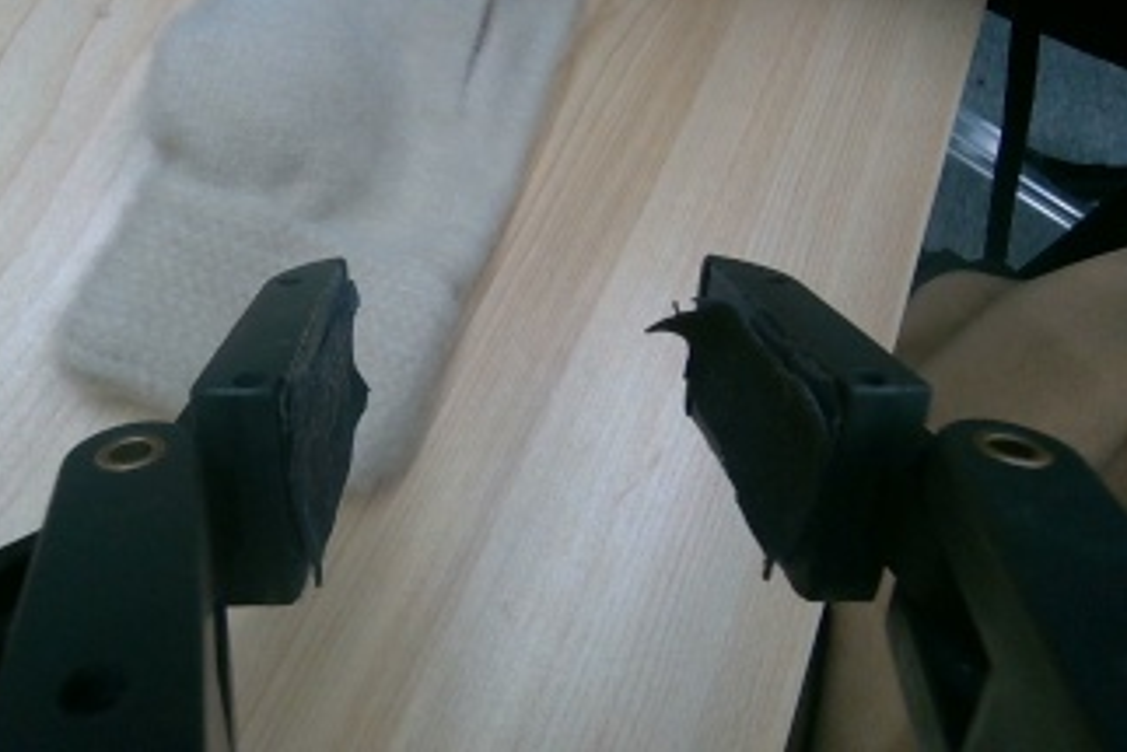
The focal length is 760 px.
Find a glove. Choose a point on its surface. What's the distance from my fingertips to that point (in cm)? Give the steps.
Where the fingertips would meet: pixel (541, 375), depth ≈ 11.2 cm
Glove: pixel (351, 75), depth ≈ 18.9 cm
Forward = object depth - fingertip depth = 18.9 - 11.2 = 7.7 cm
Right of the fingertips ≈ -4.0 cm
Down from the fingertips ≈ -7.1 cm
Straight-line distance = √(forward² + right² + down²) = √(7.7² + (-4.0)² + (-7.1)²) = 11.2 cm
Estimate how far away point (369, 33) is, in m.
0.197
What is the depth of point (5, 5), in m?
0.191
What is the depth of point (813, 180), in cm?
22.9
